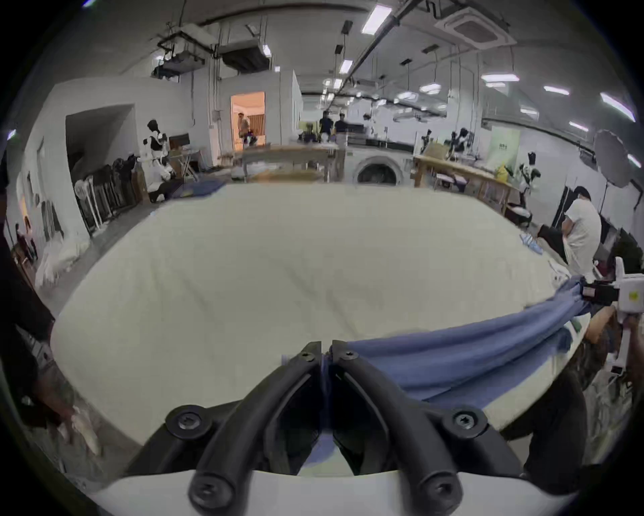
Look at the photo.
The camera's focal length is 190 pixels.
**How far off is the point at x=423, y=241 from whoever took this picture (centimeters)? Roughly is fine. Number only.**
51

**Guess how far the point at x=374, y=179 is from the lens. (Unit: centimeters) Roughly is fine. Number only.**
148

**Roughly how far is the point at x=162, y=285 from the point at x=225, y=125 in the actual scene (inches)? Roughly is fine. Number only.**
258

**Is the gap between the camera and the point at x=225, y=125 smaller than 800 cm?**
Yep.

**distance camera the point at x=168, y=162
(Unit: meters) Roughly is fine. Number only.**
2.42

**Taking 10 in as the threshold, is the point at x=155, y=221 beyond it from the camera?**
Yep.

